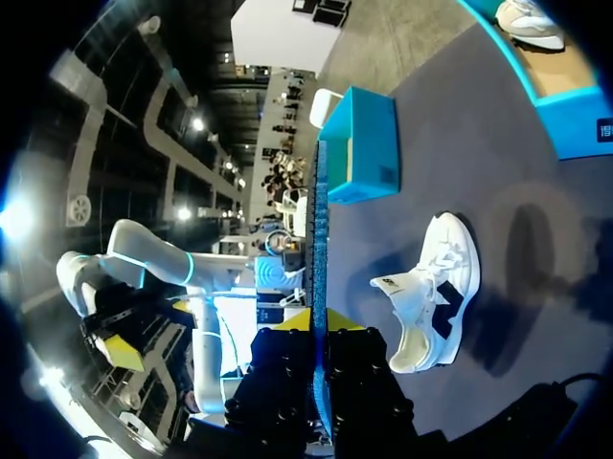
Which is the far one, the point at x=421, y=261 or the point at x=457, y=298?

the point at x=421, y=261

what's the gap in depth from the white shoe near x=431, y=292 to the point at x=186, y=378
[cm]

approx. 399 centimeters

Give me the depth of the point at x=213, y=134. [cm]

approx. 612 centimeters

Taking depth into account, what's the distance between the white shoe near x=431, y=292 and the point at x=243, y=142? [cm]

approx. 785 centimeters

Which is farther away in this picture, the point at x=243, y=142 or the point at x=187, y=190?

the point at x=243, y=142

